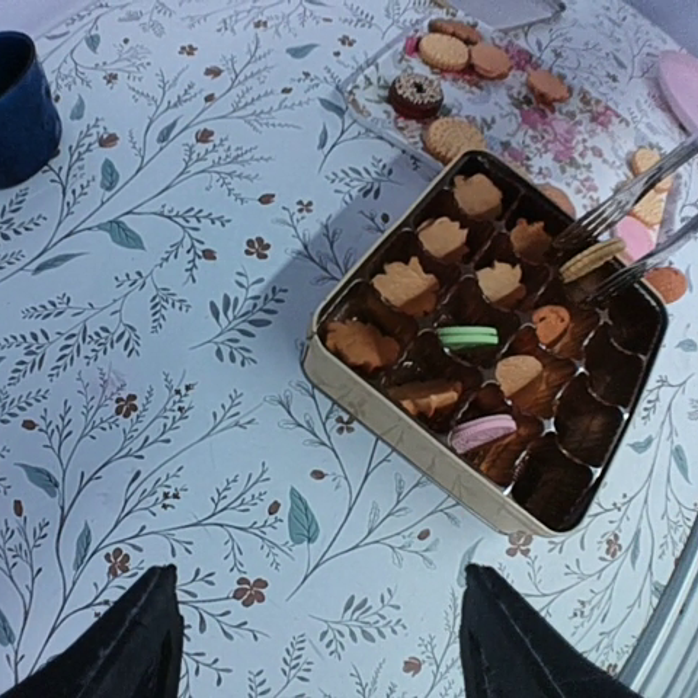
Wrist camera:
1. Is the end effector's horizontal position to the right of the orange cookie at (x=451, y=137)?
no
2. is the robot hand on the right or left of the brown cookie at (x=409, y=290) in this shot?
left
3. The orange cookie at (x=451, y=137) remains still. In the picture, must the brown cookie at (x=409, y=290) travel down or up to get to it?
up
